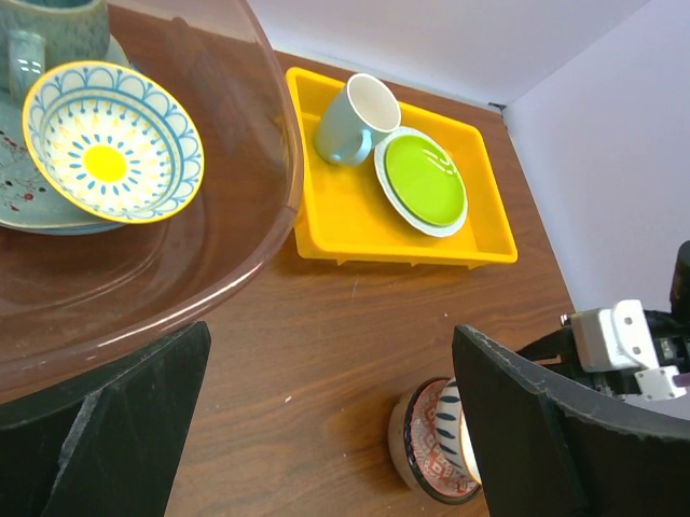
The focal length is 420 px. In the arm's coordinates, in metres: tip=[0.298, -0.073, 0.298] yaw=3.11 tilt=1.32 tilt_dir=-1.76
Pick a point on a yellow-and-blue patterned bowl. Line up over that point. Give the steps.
Yellow-and-blue patterned bowl: pixel (109, 137)
Spot straight below the gripper: (164, 406)
Error right in the image ≈ -0.094 m
Error up in the image ≈ 0.194 m
Image right, in the arm's axes = (cos(yaw), sin(yaw)) = (cos(3.11), sin(3.11)) = (-1.000, 0.032)
Image up, in the arm's axes = (-sin(yaw), cos(yaw)) = (-0.032, -1.000)
Move = error right · image right + error up · image up = -0.094 · (-1.000, 0.032) + 0.194 · (-0.032, -1.000) = (0.088, -0.197) m
Goal = tip + move = (0.298, -0.073) + (0.088, -0.197) = (0.386, -0.270) m
Length of the move = √(0.088² + (-0.197)²) = 0.216 m
Already lined up (within 0.02 m)? 0.216 ≥ 0.02, so no
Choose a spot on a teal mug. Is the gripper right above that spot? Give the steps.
Teal mug: pixel (362, 115)
Spot straight below the gripper: (164, 406)
Error right in the image ≈ 0.156 m
Error up in the image ≈ 0.348 m
Image right, in the arm's axes = (cos(yaw), sin(yaw)) = (cos(3.11), sin(3.11)) = (-1.000, 0.032)
Image up, in the arm's axes = (-sin(yaw), cos(yaw)) = (-0.032, -1.000)
Move = error right · image right + error up · image up = 0.156 · (-1.000, 0.032) + 0.348 · (-0.032, -1.000) = (-0.167, -0.343) m
Goal = tip + move = (0.298, -0.073) + (-0.167, -0.343) = (0.131, -0.416) m
Length of the move = √((-0.167)² + (-0.343)²) = 0.381 m
Lined up (within 0.02 m)? 0.381 ≥ 0.02, so no
